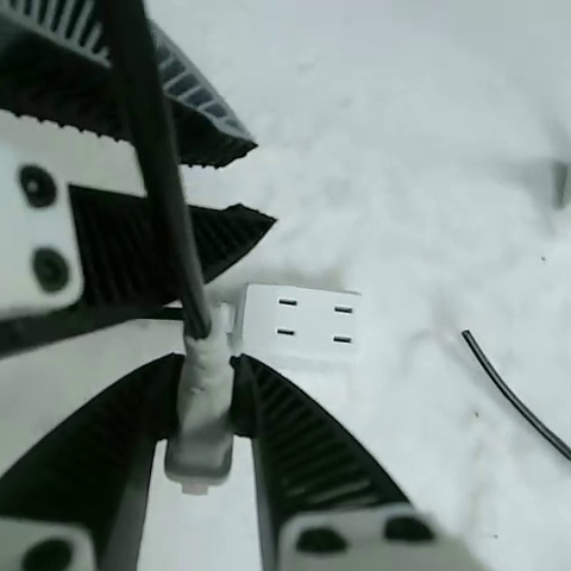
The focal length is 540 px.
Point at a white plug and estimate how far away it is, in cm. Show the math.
Location: (202, 411)
Edge pixels: (177, 395), (232, 400)
Size in the image = √((232 - 177)² + (400 - 395)²) = 55 px
Actual size ≈ 1.2 cm
Depth = focal length · actual size / size in the image = 540 · 1.2 / 55 = 11.8 cm
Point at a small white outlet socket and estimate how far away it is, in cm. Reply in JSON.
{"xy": [297, 332], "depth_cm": 21.8}
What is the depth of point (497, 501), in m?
0.204
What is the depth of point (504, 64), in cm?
27.7
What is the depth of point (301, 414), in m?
0.105
